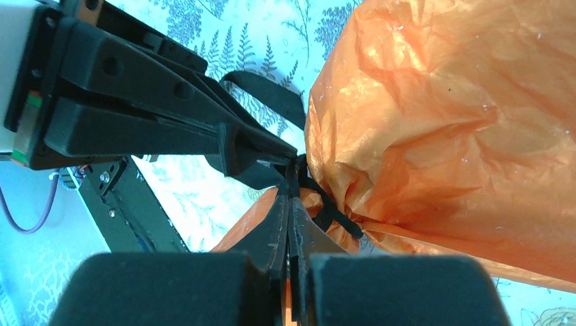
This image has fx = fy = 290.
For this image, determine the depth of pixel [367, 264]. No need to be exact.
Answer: 3 cm from the camera.
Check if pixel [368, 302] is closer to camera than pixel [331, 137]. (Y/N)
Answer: Y.
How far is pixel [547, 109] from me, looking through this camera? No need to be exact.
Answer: That's 15 cm.
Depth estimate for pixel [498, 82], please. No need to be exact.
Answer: Maybe 15 cm.
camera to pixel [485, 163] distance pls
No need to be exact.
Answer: Pixel [485, 163] sits about 16 cm away.
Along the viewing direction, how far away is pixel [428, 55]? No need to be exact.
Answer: 14 cm.
